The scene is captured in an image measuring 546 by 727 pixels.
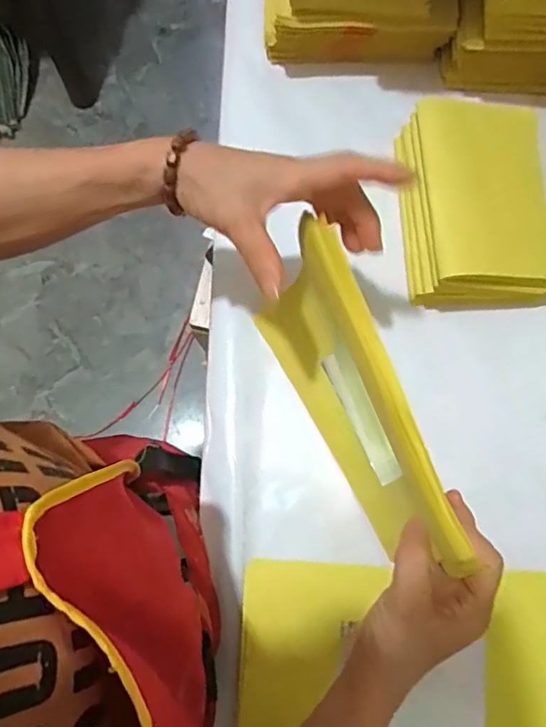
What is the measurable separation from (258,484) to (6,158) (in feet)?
0.970

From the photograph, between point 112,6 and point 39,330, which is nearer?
point 39,330

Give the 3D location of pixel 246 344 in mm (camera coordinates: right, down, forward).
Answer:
(-23, -16, 485)

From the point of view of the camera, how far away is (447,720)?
0.394 meters

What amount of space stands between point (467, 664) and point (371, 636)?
0.411 feet

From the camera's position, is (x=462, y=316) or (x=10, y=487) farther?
(x=462, y=316)

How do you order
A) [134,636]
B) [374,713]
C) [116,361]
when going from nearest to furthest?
1. [134,636]
2. [374,713]
3. [116,361]

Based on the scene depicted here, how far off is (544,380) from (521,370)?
0.85 inches

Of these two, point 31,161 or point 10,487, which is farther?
point 31,161

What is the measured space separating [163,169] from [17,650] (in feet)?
0.842

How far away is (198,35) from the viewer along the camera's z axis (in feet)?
5.564

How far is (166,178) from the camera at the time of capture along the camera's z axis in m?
0.335

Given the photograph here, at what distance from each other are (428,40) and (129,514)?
1.629 ft

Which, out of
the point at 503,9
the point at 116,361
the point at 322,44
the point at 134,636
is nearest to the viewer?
the point at 134,636

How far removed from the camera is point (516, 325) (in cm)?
50.2

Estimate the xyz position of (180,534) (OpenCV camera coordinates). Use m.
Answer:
(-0.066, 0.123, 0.405)

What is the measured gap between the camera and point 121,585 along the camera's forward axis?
0.818 ft

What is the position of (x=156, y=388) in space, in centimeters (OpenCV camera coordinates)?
(-29.1, 6.2, 140.7)

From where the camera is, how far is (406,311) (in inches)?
19.72

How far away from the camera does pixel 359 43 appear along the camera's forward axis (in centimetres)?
52.9

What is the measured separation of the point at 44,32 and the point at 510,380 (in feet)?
7.293

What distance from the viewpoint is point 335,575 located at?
0.415 meters

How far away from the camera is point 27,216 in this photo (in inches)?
13.62
